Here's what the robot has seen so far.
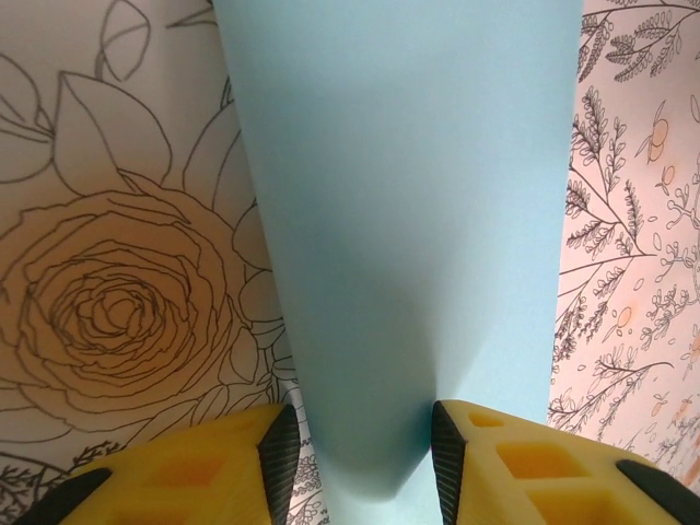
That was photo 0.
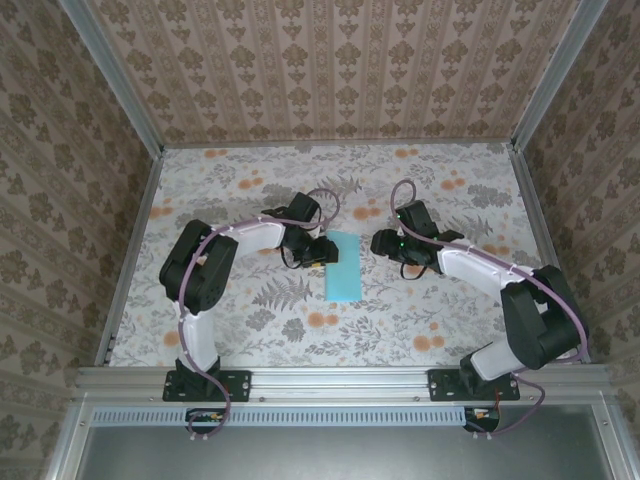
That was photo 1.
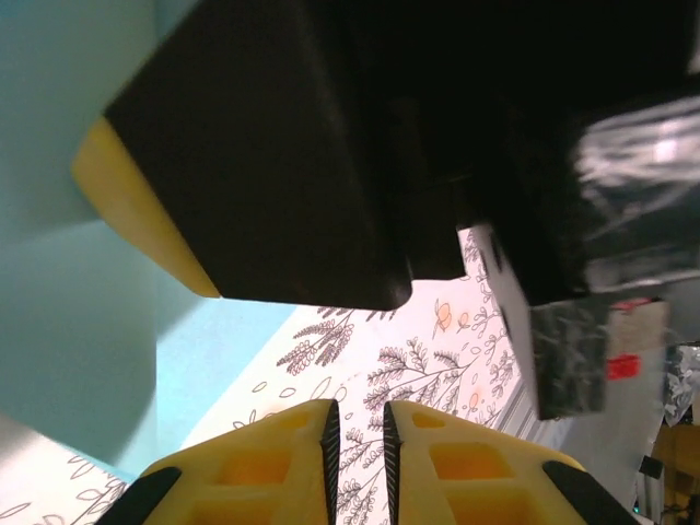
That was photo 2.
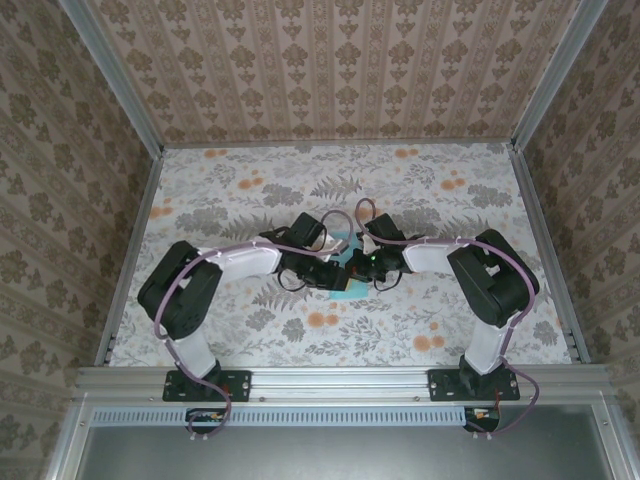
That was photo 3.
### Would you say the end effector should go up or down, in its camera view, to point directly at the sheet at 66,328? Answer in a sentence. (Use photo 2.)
To face the sheet at 66,328 head-on, the arm should shift in its camera frame up.

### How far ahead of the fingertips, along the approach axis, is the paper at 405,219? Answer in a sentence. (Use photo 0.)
The remaining forward travel before the fingers are even with the paper at 405,219 is 1.0 cm.

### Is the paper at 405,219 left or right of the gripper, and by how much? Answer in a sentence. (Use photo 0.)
The lateral shift required before the jaws line up with the paper at 405,219 is 0.8 cm right.

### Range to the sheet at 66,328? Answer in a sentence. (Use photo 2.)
The distance from the camera to the sheet at 66,328 is 9.6 cm.

